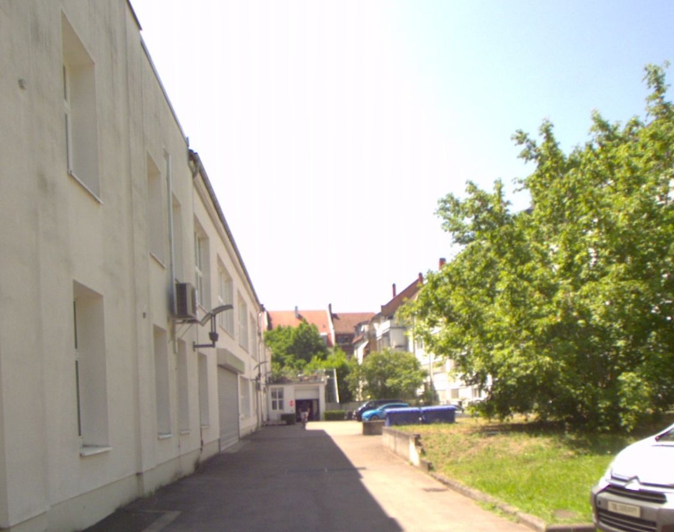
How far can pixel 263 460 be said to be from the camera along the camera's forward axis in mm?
16914

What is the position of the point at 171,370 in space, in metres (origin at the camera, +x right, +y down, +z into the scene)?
(-3.74, 2.29, 12.30)

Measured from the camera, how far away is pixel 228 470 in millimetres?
14733

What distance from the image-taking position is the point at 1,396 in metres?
5.00

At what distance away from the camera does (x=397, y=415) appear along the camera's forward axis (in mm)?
19644

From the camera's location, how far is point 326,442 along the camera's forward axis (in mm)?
20304

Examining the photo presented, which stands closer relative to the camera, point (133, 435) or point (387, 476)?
point (133, 435)

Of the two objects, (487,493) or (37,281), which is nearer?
(37,281)

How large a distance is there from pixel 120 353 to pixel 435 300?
9.95 metres

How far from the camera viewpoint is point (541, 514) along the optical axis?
6398 mm

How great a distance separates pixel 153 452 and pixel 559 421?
10.6 metres

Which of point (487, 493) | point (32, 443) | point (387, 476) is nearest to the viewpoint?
point (32, 443)

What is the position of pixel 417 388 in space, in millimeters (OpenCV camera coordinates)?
(9391, 14469, 67047)

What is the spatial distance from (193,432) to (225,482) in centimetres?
211

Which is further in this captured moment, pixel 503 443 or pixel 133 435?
pixel 503 443

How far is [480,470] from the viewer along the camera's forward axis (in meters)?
10.1

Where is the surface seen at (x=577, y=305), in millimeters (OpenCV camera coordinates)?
(5379, 974, 13395)

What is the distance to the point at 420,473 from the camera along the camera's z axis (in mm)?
11579

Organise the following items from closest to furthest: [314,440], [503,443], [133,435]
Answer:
[133,435] < [503,443] < [314,440]

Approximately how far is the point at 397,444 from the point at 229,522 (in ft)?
30.9

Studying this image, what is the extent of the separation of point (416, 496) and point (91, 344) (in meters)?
5.59

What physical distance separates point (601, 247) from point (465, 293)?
17.0 ft

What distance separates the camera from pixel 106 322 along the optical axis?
8.45 m
